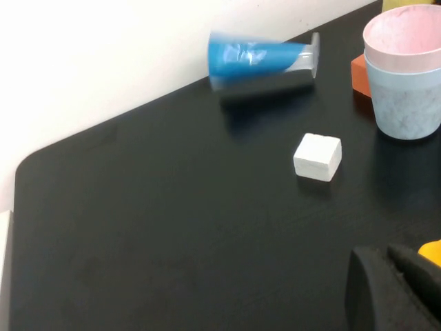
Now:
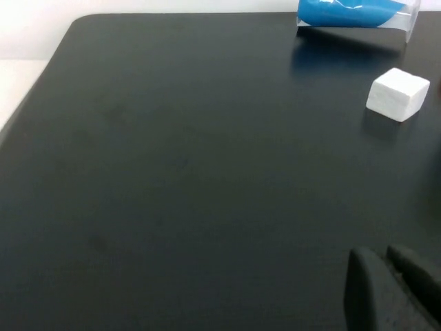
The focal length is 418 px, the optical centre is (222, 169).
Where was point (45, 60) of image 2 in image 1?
[6, 208]
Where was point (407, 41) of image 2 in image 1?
[314, 77]
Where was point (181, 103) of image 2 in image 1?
[141, 234]
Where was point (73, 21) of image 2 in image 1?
[16, 171]
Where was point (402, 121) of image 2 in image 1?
[329, 180]
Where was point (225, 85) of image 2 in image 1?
[173, 196]
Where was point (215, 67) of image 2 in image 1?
[158, 176]
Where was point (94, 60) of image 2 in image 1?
[51, 211]
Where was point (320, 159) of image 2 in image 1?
[274, 255]
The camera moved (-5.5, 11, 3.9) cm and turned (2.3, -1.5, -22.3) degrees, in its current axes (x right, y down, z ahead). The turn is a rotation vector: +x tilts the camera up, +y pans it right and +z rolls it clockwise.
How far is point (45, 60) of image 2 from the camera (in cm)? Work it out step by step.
In image 1: (6, 208)
Lens distortion: small
Corrected for the turn = (6, 208) rotated by (-2.3, 1.5, 22.3) degrees = (17, 142)
Disparity in y = 142 - 60 = 82 px
Pixels from centre = 142 - 169 = -27 px
Depth = (focal length * move down - pixels from centre * move ahead) / disparity = (418 * 11 - (-27) * 3.9) / 82 = (4598 - (-105.3)) / 82 = 4703.3 / 82 = 57.4 cm
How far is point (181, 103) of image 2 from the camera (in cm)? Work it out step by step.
In image 1: (141, 234)
Lens distortion: small
Corrected for the turn = (141, 234) rotated by (-2.3, 1.5, 22.3) degrees = (130, 217)
Disparity in y = 217 - 103 = 114 px
Pixels from centre = 217 - 169 = 48 px
Depth = (focal length * move down - pixels from centre * move ahead) / disparity = (418 * 11 - 48 * 3.9) / 114 = (4598 - 187.2) / 114 = 4410.8 / 114 = 38.7 cm
